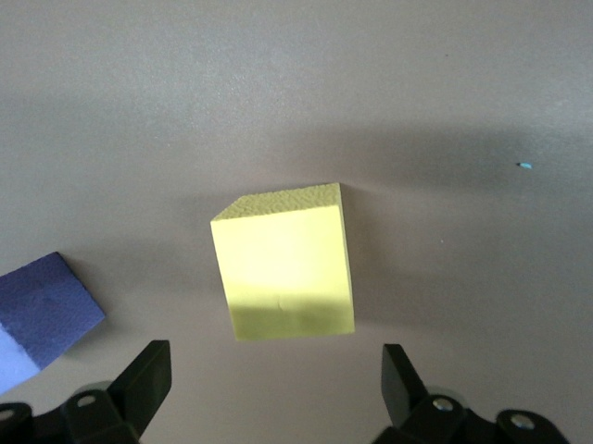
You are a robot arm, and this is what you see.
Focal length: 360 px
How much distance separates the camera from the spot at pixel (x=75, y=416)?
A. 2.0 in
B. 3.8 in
B. 3.8 in
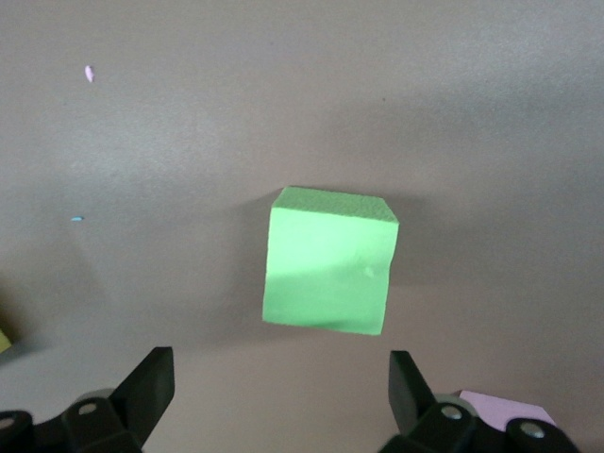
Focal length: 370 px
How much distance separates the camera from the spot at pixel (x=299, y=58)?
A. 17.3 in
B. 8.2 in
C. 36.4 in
B. 8.2 in
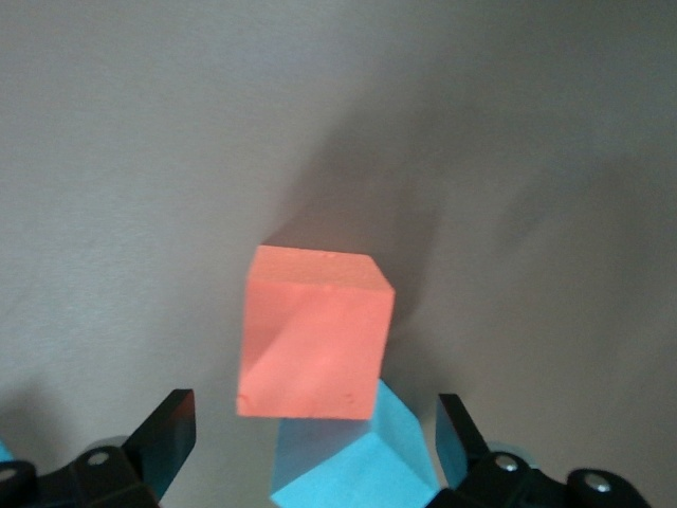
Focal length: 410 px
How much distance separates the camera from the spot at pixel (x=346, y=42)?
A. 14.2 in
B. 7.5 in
B. 7.5 in
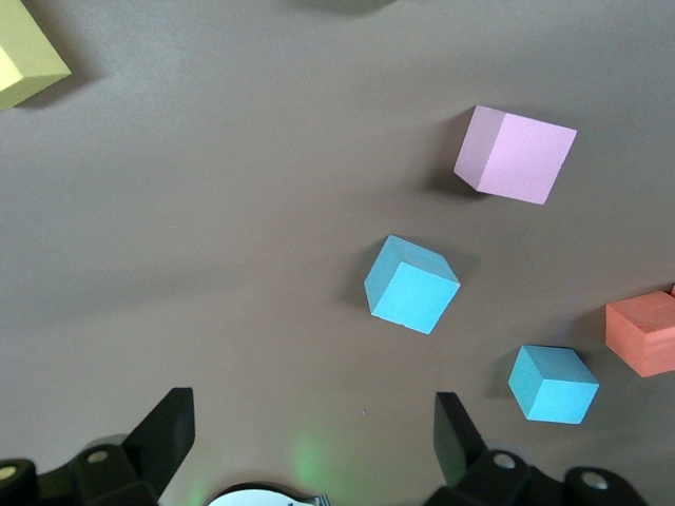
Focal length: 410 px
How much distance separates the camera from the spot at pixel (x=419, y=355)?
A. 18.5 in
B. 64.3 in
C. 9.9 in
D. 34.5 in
A. 18.5 in
